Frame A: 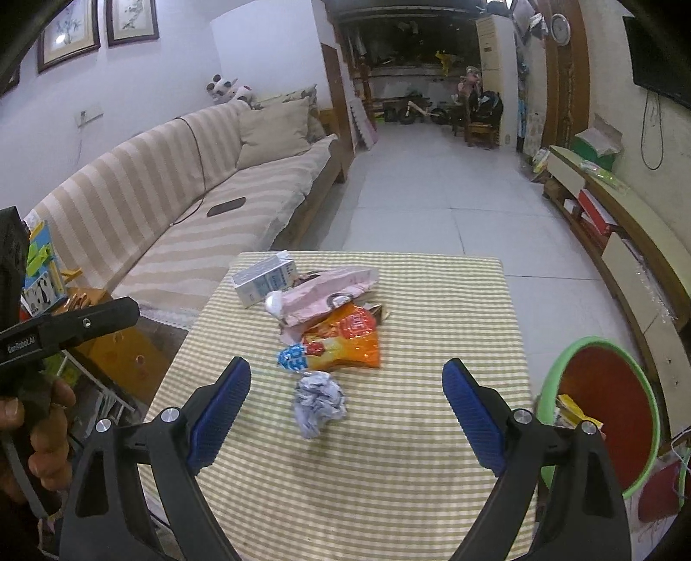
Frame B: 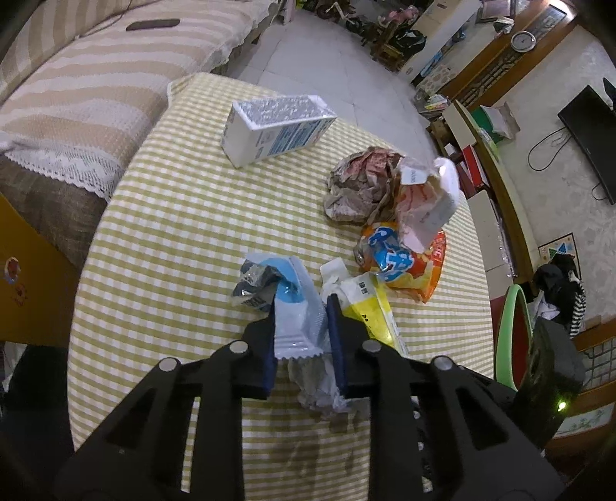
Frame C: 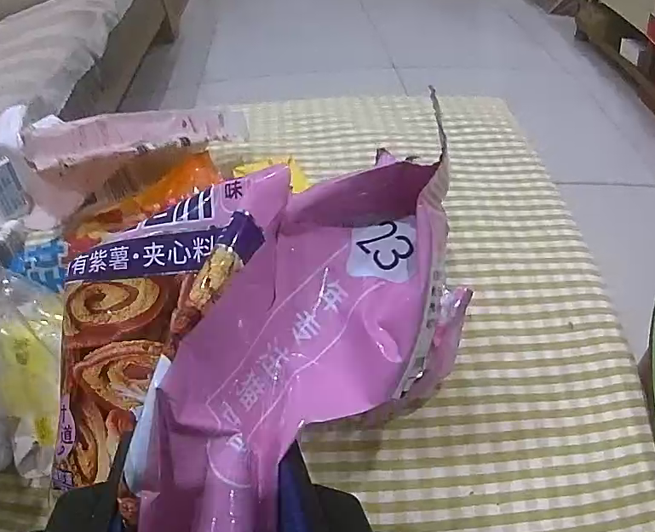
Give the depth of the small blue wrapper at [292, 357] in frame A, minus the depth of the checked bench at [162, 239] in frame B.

5.4 in.

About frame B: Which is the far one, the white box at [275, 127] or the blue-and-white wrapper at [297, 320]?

The white box.

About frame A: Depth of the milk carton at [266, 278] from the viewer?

16.6 in.

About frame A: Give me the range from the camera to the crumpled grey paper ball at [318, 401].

9.8 in.

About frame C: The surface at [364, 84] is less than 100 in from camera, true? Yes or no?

Yes.

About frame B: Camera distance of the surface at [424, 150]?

58.3 in.

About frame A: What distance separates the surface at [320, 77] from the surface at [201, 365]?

77.3 in.

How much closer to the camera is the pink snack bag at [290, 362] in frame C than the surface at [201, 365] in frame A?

9.5 in.

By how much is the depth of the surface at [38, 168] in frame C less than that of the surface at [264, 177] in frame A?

36.5 in.

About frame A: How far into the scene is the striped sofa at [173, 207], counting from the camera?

38.4 in.

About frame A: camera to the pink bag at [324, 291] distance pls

13.1 in.

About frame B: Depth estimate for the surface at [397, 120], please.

58.9 in.

